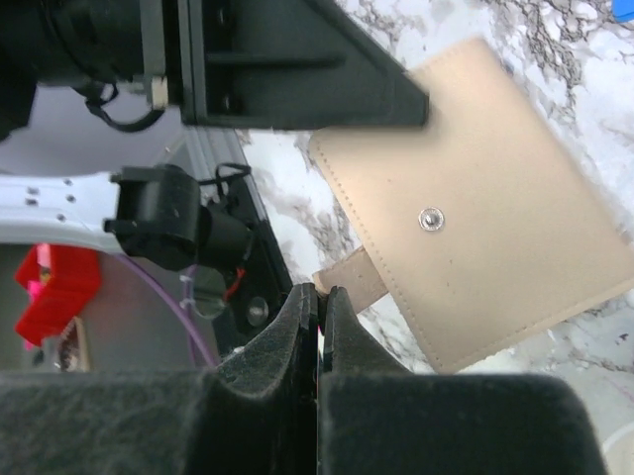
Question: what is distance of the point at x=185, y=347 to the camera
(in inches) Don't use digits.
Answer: Twenty-one inches.

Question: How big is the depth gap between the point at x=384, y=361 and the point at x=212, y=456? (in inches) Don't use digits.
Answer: Two inches.

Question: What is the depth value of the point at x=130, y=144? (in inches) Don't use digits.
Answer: Twenty-seven inches.

